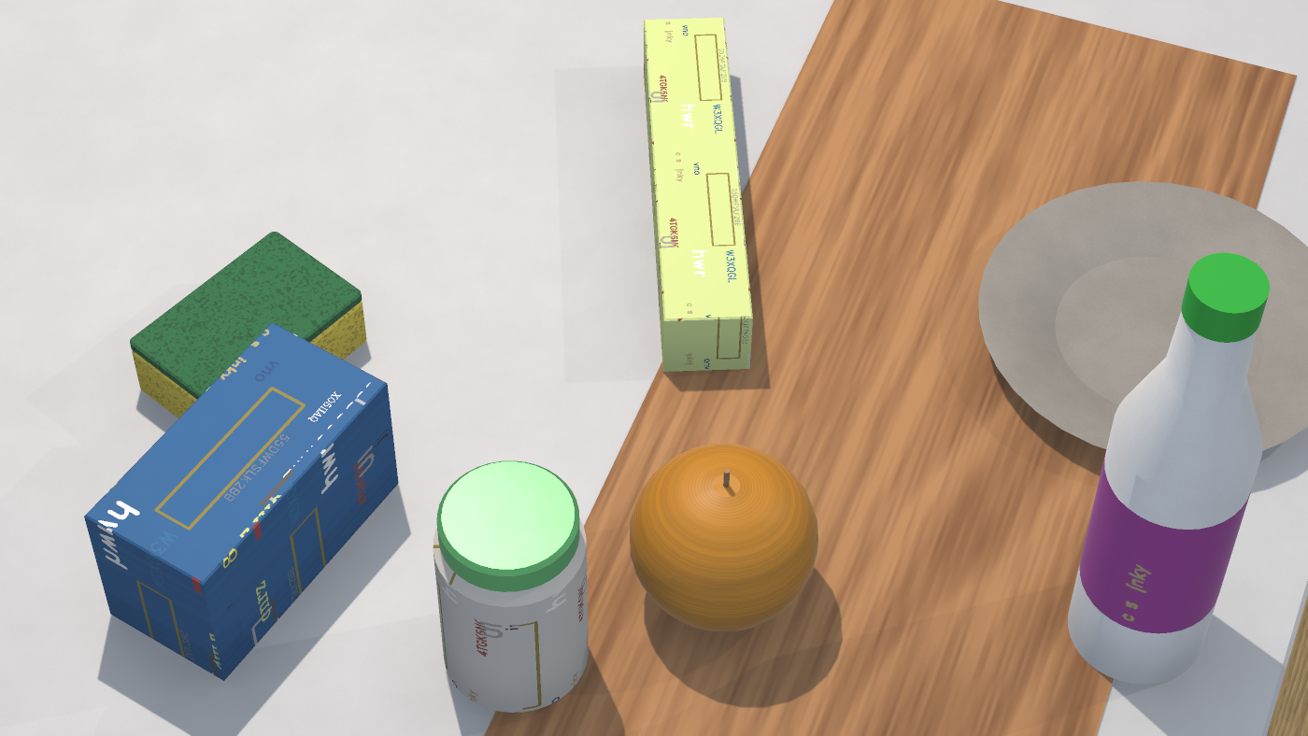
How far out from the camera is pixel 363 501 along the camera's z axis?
1.18 m

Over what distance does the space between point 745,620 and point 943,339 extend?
0.697ft

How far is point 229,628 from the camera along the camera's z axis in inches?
43.94

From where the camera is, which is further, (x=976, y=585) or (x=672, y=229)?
(x=672, y=229)

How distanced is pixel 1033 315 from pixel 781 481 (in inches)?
8.00

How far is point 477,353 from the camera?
125.3cm

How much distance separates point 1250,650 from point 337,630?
1.317 feet

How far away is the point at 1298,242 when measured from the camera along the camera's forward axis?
1278 millimetres

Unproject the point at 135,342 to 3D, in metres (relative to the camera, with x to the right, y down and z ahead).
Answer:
(-0.239, -0.012, 1.208)

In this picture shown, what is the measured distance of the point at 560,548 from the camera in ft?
3.45

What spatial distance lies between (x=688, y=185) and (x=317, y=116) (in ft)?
0.70

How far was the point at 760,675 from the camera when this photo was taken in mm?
1138

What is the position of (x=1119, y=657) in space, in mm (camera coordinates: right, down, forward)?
(200, 124, 1125)

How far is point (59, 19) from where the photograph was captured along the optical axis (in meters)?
1.40

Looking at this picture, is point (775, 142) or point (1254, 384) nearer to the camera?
point (1254, 384)

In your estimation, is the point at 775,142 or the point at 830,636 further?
the point at 775,142

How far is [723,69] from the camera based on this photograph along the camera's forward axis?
1.32 meters
